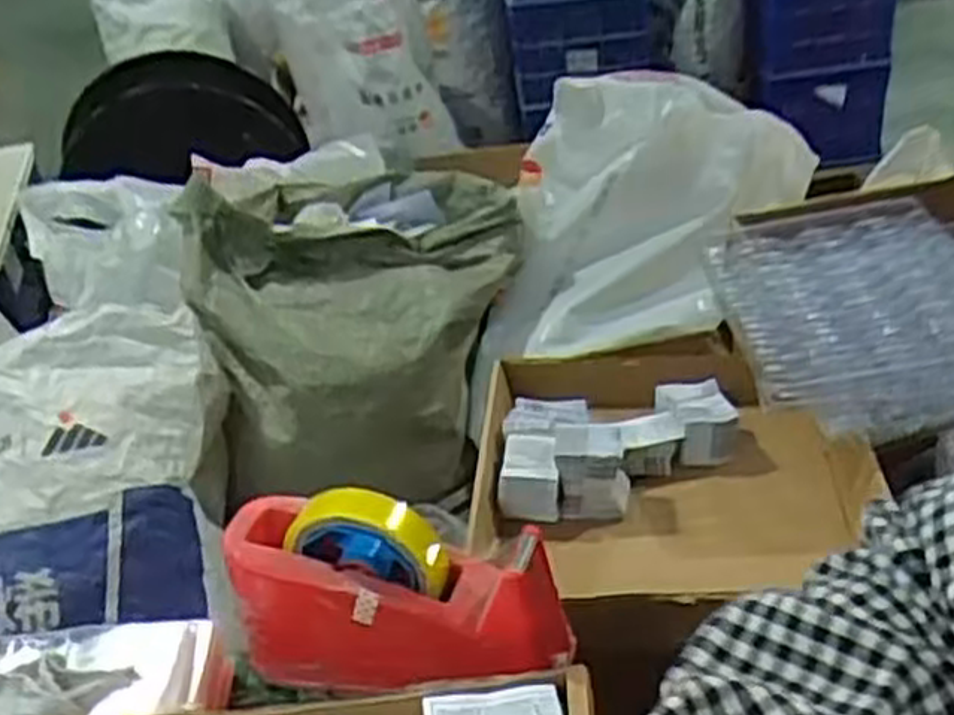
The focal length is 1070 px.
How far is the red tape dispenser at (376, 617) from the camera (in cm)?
63.7
